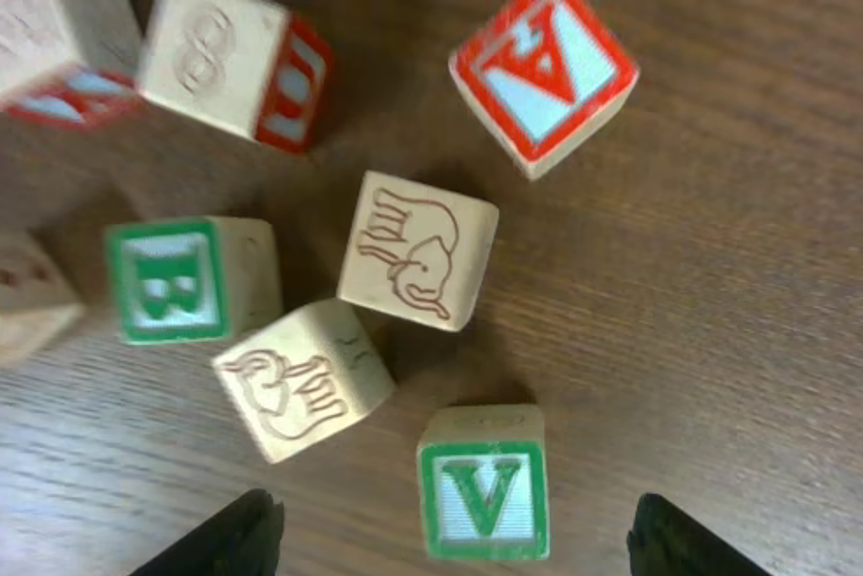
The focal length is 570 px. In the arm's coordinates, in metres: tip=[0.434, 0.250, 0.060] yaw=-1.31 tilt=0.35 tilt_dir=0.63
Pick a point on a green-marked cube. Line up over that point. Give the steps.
Green-marked cube: pixel (482, 457)
Going straight down, the gripper lands at: (474, 445)
Error right in the image ≈ 0.001 m
Error up in the image ≈ -0.002 m
Image right, in the arm's axes = (cos(yaw), sin(yaw)) = (cos(-1.31), sin(-1.31)) = (0.258, -0.966)
Image up, in the arm's axes = (-sin(yaw), cos(yaw)) = (0.966, 0.258)
Move = error right × image right + error up × image up = 0.001 × (0.258, -0.966) + (-0.002) × (0.966, 0.258) = (-0.002, -0.001) m
Goal = tip + move = (0.434, 0.250) + (-0.002, -0.001) = (0.432, 0.249) m
Distance to move = √((-0.002)² + (-0.001)²) = 0.002 m
Lined up before moving (within 0.02 m)? 0.002 < 0.02, so yes
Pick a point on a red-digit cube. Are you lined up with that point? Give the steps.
Red-digit cube: pixel (545, 70)
Going straight down, the gripper lands at: (474, 445)
Error right in the image ≈ 0.015 m
Error up in the image ≈ 0.084 m
Image right, in the arm's axes = (cos(yaw), sin(yaw)) = (cos(-1.31), sin(-1.31)) = (0.258, -0.966)
Image up, in the arm's axes = (-sin(yaw), cos(yaw)) = (0.966, 0.258)
Move = error right × image right + error up × image up = 0.015 × (0.258, -0.966) + 0.084 × (0.966, 0.258) = (0.085, 0.007) m
Goal = tip + move = (0.434, 0.250) + (0.085, 0.007) = (0.519, 0.257) m
Distance to move = √(0.085² + 0.007²) = 0.085 m
Lined up (within 0.02 m)? 0.085 ≥ 0.02, so no
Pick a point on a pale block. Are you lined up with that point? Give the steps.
Pale block: pixel (424, 228)
Going straight down, the gripper lands at: (474, 445)
Error right in the image ≈ -0.011 m
Error up in the image ≈ 0.051 m
Image right, in the arm's axes = (cos(yaw), sin(yaw)) = (cos(-1.31), sin(-1.31)) = (0.258, -0.966)
Image up, in the arm's axes = (-sin(yaw), cos(yaw)) = (0.966, 0.258)
Move = error right × image right + error up × image up = -0.011 × (0.258, -0.966) + 0.051 × (0.966, 0.258) = (0.046, 0.024) m
Goal = tip + move = (0.434, 0.250) + (0.046, 0.024) = (0.480, 0.274) m
Distance to move = √(0.046² + 0.024²) = 0.052 m
Lined up (within 0.02 m)? 0.052 ≥ 0.02, so no
